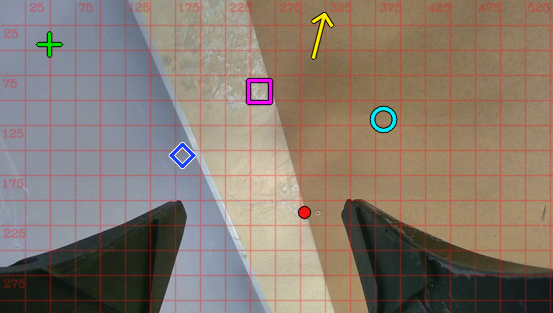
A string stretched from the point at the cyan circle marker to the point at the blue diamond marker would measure 8 inches.
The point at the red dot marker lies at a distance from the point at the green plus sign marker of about 9 inches.
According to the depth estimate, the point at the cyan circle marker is 8 inches from the camera.
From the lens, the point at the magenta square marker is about 9 inches away.
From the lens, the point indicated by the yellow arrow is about 8 inches away.
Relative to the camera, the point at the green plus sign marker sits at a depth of 8 inches.
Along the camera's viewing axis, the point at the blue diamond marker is 12 inches out.
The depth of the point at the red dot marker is 10 inches.
